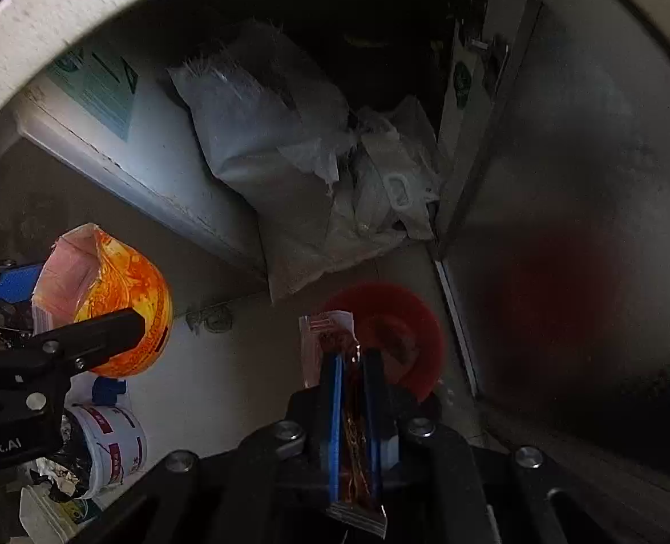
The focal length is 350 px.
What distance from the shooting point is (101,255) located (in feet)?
0.407

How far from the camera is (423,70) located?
40.8 cm

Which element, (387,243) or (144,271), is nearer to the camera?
(144,271)

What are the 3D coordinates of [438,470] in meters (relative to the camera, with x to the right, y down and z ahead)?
(0.020, 0.040, 0.060)

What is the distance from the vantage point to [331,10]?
1.105 feet

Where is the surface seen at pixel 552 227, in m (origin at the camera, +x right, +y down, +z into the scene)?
(0.174, -0.036, 0.240)

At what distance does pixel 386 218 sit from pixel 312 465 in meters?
0.603

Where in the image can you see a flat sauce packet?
[354, 430]

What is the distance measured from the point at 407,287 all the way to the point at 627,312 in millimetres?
594

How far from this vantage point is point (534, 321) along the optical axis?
332mm

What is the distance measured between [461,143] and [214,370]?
2.461 feet

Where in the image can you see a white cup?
(111, 444)

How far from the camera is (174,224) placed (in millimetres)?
395

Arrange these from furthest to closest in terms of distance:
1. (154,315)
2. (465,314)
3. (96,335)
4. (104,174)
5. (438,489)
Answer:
(465,314)
(104,174)
(154,315)
(96,335)
(438,489)

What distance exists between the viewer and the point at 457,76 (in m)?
0.321

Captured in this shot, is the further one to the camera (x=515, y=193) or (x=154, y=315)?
(x=515, y=193)

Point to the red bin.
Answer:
[394, 333]

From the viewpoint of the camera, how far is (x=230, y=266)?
59.4 cm

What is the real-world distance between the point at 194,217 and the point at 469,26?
1.226 ft

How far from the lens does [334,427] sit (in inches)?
3.12
